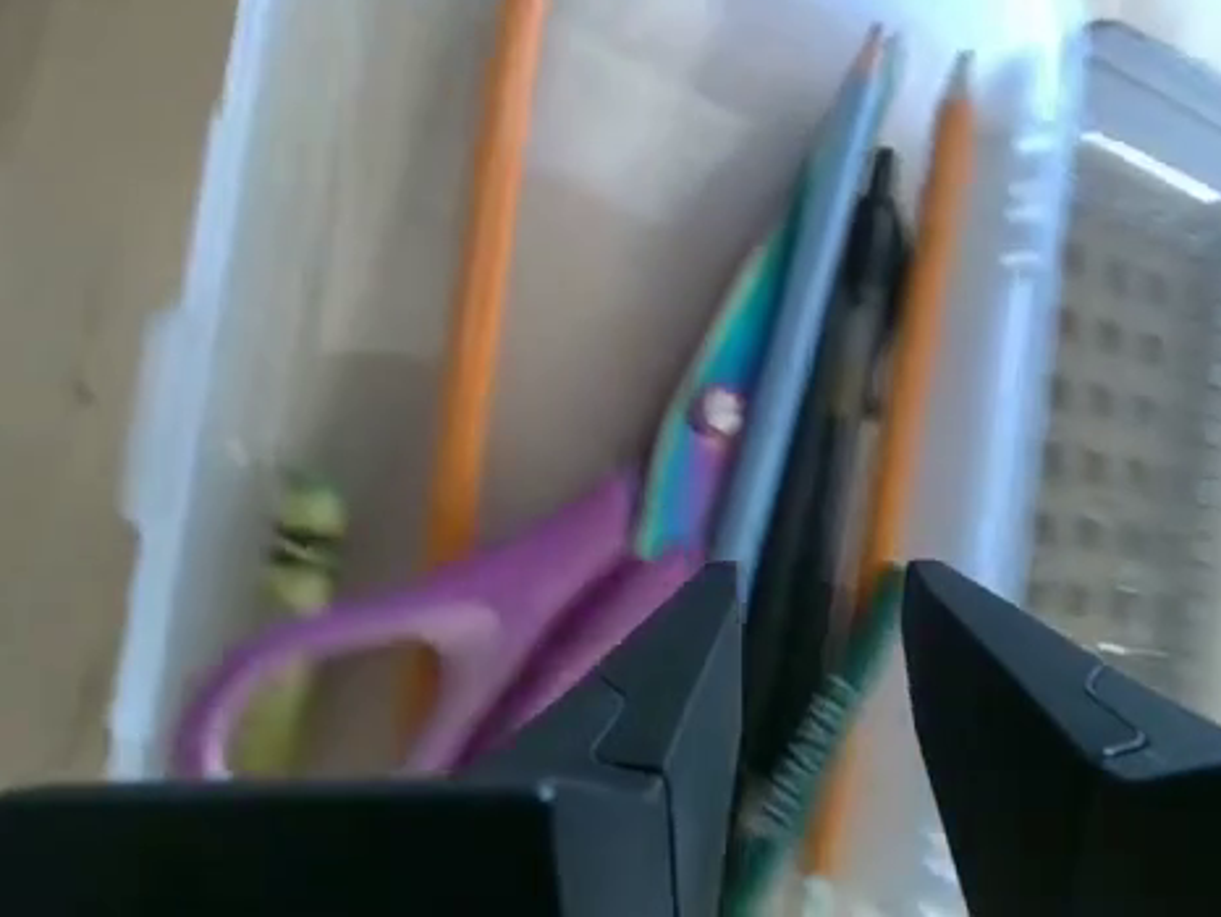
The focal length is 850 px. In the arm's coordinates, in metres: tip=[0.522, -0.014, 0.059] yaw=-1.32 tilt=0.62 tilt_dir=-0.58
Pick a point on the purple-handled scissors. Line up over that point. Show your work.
Purple-handled scissors: pixel (525, 611)
Going straight down, the gripper lands at: (648, 557)
Error right in the picture ~ -0.028 m
Error up in the picture ~ -0.006 m
Picture right, in the arm's axes = (cos(yaw), sin(yaw)) = (cos(-1.32), sin(-1.32)) = (0.248, -0.969)
Picture up, in the arm's axes = (-sin(yaw), cos(yaw)) = (0.969, 0.248)
Move = error right * picture right + error up * picture up = -0.028 * (0.248, -0.969) + (-0.006) * (0.969, 0.248) = (-0.013, 0.026) m
Target = tip + move = (0.522, -0.014) + (-0.013, 0.026) = (0.509, 0.012) m
Length of the move = sqrt((-0.013)**2 + 0.026**2) = 0.029 m
Lined up to begin with (within 0.02 m)? 0.029 >= 0.02, so no
